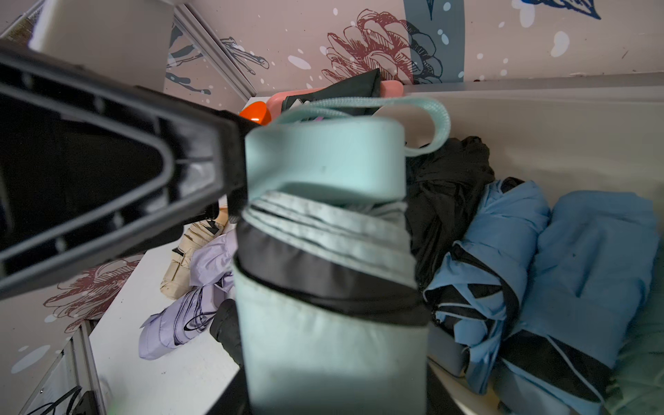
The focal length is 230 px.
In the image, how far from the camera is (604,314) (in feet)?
0.507

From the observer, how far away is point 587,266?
16.1cm

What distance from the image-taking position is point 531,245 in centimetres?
19.4

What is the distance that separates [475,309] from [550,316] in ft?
0.153

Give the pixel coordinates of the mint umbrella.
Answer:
(323,315)

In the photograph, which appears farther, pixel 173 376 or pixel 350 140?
pixel 173 376

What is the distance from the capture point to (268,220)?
6.2 centimetres

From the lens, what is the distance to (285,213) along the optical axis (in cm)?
6.2

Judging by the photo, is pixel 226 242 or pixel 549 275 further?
pixel 226 242

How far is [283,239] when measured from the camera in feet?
0.197

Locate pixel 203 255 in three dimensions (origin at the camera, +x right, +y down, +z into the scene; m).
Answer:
(-0.205, 0.074, 0.368)

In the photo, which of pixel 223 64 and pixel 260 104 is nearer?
pixel 260 104

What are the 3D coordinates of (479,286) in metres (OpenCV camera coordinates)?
(0.118, 0.061, 0.187)

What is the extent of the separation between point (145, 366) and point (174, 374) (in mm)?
92

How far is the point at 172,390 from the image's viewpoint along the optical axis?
0.367m

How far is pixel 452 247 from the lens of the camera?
0.714 ft

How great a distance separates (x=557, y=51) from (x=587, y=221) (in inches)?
10.61

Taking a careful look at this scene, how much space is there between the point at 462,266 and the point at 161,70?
0.800 ft
